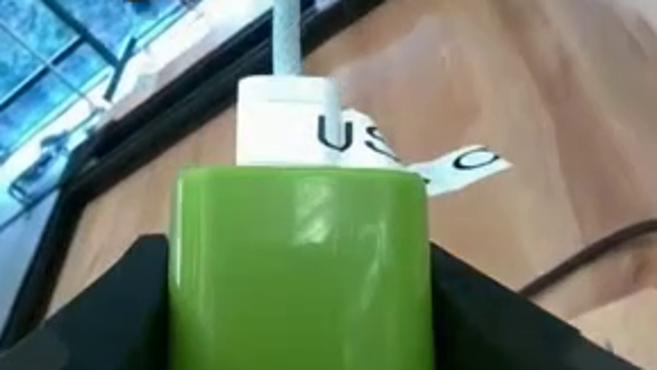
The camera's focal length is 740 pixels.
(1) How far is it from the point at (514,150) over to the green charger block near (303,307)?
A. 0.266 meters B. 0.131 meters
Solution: A.
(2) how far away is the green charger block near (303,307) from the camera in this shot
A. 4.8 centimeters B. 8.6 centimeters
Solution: B.
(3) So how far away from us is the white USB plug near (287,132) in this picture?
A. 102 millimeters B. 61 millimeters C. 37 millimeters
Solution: A.
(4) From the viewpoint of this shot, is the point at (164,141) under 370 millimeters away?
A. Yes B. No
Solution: B.
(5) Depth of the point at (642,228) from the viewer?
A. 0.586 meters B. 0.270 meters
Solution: B.
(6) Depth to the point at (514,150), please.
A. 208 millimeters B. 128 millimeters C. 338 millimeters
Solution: C.
